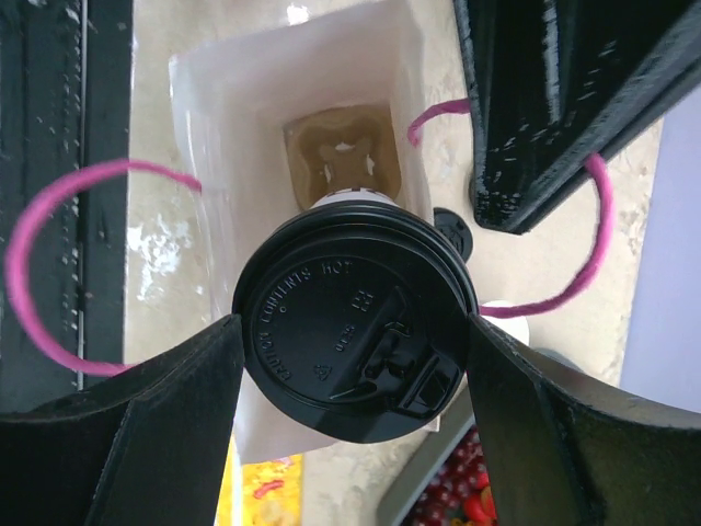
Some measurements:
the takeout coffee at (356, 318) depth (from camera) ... 14 centimetres
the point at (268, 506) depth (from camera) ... 49 centimetres
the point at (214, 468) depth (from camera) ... 11 centimetres
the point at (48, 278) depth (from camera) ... 40 centimetres
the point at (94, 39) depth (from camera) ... 39 centimetres
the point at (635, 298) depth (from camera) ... 66 centimetres
